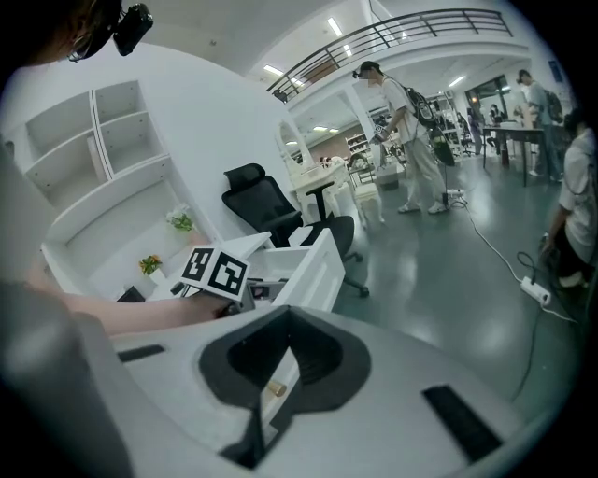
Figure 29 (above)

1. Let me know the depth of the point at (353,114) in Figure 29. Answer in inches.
119.4
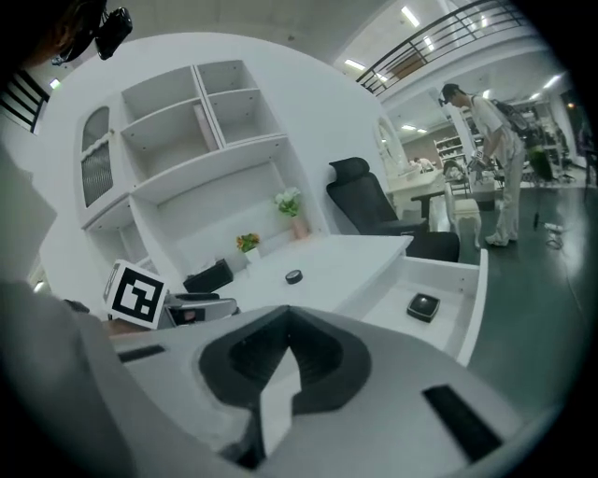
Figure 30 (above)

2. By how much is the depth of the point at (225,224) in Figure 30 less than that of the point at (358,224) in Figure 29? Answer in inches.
41.8
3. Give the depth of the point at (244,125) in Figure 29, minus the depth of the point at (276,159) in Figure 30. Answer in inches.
14.4
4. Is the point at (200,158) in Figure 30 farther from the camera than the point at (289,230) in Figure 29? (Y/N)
N
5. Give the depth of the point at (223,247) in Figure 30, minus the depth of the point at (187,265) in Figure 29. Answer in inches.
20.5
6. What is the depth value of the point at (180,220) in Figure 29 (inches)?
24.1
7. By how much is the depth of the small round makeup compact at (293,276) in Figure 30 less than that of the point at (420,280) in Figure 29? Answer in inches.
14.8
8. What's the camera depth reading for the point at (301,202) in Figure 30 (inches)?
28.7
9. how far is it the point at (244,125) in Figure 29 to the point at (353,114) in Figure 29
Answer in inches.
149.0
